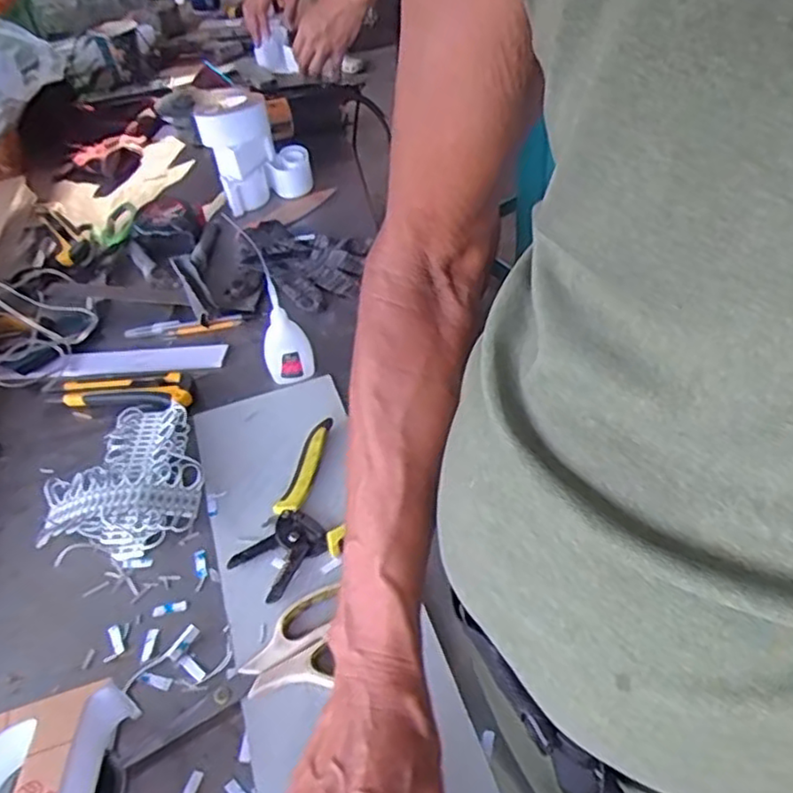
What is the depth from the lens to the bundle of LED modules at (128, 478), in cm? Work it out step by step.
Edges: (43, 486), (203, 486)
Real size across the view ≈ 13.9 cm
Size in pixels = 203 - 43 = 160 px
Focal length ≈ 680 px
Distance from the camera = focal length × real size / size in pixels = 680 × 13.9 / 160 = 59.1 cm
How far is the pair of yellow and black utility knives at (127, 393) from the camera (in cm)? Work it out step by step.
Edges: (60, 390), (192, 390)
Real size across the view ≈ 13.2 cm
Size in pixels = 192 - 60 = 132 px
Distance from the camera = focal length × real size / size in pixels = 680 × 13.2 / 132 = 68.0 cm
